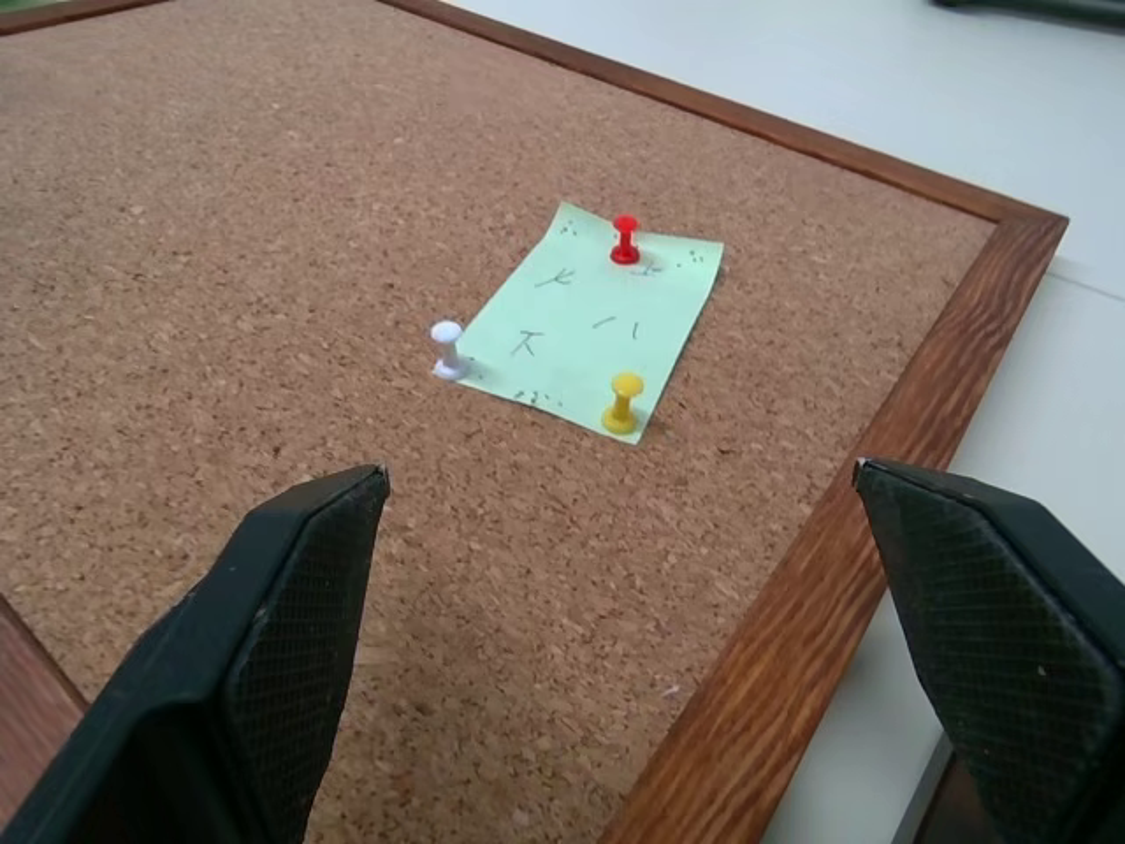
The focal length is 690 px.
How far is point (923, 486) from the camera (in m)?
0.085
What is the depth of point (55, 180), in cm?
20.6
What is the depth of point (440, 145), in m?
0.236
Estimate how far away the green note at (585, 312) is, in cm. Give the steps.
True span ≈ 5.1 cm
Edge pixels: (504, 283), (684, 347)
Span in the image = √((684 − 504)² + (347 − 283)²) = 191 px
Distance = focal length × true span ÷ span in the image = 690 × 5.1 ÷ 191 = 18.4 cm
